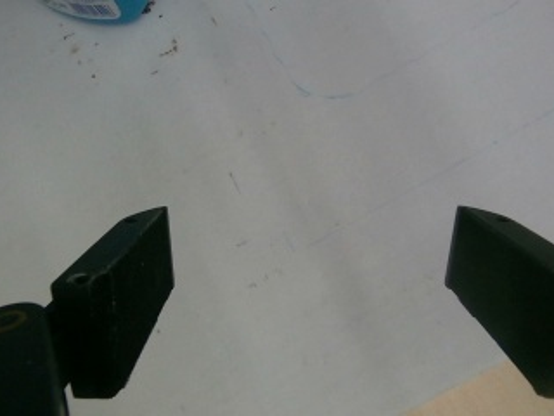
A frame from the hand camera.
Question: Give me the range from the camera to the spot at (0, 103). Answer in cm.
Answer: 24.9 centimetres.

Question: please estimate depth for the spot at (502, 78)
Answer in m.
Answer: 0.240 metres.

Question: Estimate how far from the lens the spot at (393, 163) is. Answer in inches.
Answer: 9.5 inches.

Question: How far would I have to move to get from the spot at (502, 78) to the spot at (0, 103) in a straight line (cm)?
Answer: 33.0 centimetres.

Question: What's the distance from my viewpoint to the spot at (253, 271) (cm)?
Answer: 24.1 centimetres.

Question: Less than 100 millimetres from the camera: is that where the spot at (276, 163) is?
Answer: No.

